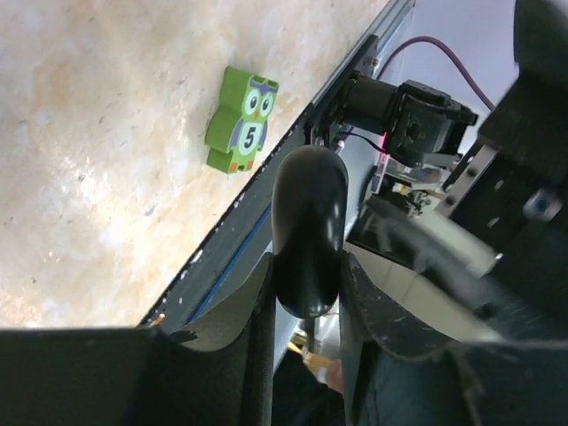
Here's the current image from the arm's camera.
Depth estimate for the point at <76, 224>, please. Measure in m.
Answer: About 0.195 meters.
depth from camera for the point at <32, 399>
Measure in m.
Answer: About 0.031 meters.
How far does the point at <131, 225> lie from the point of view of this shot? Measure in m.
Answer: About 0.233 meters.
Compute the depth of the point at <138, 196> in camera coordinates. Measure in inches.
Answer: About 9.0 inches.
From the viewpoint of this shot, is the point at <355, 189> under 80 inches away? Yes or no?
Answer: Yes.
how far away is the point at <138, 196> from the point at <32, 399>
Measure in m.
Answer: About 0.208 meters.
